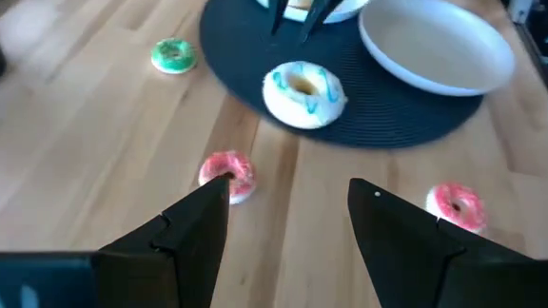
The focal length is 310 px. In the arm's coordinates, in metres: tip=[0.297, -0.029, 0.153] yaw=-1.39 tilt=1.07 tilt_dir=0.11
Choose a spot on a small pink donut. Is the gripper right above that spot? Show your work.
Small pink donut: pixel (224, 162)
Spot straight below the gripper: (254, 302)
Offset right in the image: about -0.034 m
Offset up in the image: about 0.106 m
Image right, in the arm's axes = (cos(yaw), sin(yaw)) = (cos(-1.39), sin(-1.39)) = (0.180, -0.984)
Image up, in the arm's axes = (-sin(yaw), cos(yaw)) = (0.984, 0.180)
Move = offset right * image right + offset up * image up = -0.034 * (0.180, -0.984) + 0.106 * (0.984, 0.180) = (0.098, 0.053) m
New position = tip + move = (0.297, -0.029) + (0.098, 0.053) = (0.395, 0.024) m
Length of the move = sqrt(0.098^2 + 0.053^2) = 0.111 m
Lined up (within 0.02 m)? 0.111 >= 0.02, so no
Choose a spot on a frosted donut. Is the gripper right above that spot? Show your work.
Frosted donut: pixel (454, 203)
Spot straight below the gripper: (254, 302)
Offset right in the image: about 0.174 m
Offset up in the image: about 0.081 m
Image right, in the arm's axes = (cos(yaw), sin(yaw)) = (cos(-1.39), sin(-1.39)) = (0.180, -0.984)
Image up, in the arm's axes = (-sin(yaw), cos(yaw)) = (0.984, 0.180)
Move = offset right * image right + offset up * image up = 0.174 * (0.180, -0.984) + 0.081 * (0.984, 0.180) = (0.111, -0.157) m
New position = tip + move = (0.297, -0.029) + (0.111, -0.157) = (0.408, -0.186) m
Length of the move = sqrt(0.111^2 + (-0.157)^2) = 0.192 m
Lined up (within 0.02 m)? 0.192 >= 0.02, so no
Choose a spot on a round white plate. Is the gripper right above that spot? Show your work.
Round white plate: pixel (440, 48)
Spot straight below the gripper: (254, 302)
Offset right in the image: about 0.246 m
Offset up in the image: about 0.324 m
Image right, in the arm's axes = (cos(yaw), sin(yaw)) = (cos(-1.39), sin(-1.39)) = (0.180, -0.984)
Image up, in the arm's axes = (-sin(yaw), cos(yaw)) = (0.984, 0.180)
Move = offset right * image right + offset up * image up = 0.246 * (0.180, -0.984) + 0.324 * (0.984, 0.180) = (0.363, -0.184) m
New position = tip + move = (0.297, -0.029) + (0.363, -0.184) = (0.660, -0.213) m
Length of the move = sqrt(0.363^2 + (-0.184)^2) = 0.407 m
Lined up (within 0.02 m)? 0.407 >= 0.02, so no
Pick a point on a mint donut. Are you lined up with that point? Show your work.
Mint donut: pixel (173, 54)
Spot straight below the gripper: (254, 302)
Offset right in the image: about -0.103 m
Offset up in the image: about 0.242 m
Image right, in the arm's axes = (cos(yaw), sin(yaw)) = (cos(-1.39), sin(-1.39)) = (0.180, -0.984)
Image up, in the arm's axes = (-sin(yaw), cos(yaw)) = (0.984, 0.180)
Move = offset right * image right + offset up * image up = -0.103 * (0.180, -0.984) + 0.242 * (0.984, 0.180) = (0.220, 0.145) m
New position = tip + move = (0.297, -0.029) + (0.220, 0.145) = (0.517, 0.116) m
Length of the move = sqrt(0.220^2 + 0.145^2) = 0.263 m
Lined up (within 0.02 m)? 0.263 >= 0.02, so no
